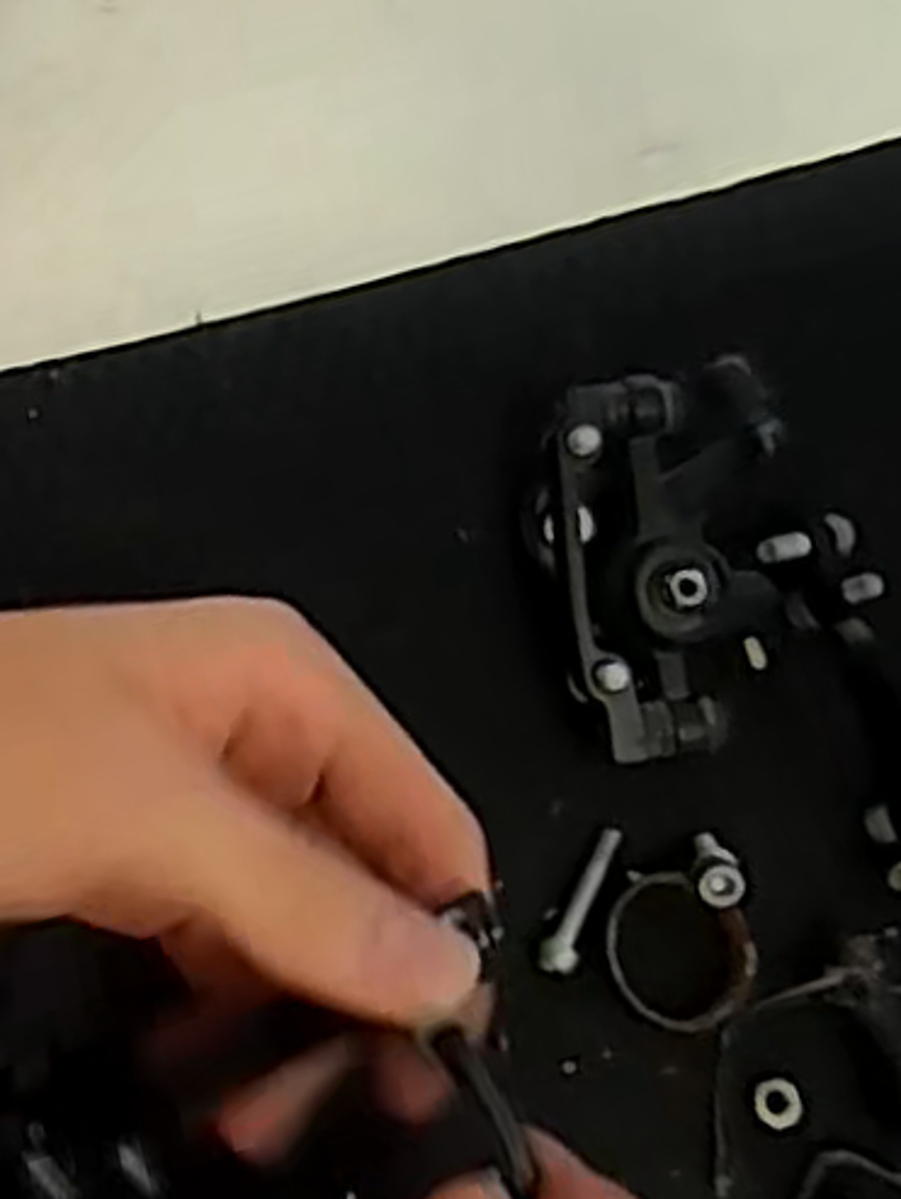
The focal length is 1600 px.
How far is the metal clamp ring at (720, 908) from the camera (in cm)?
34.2
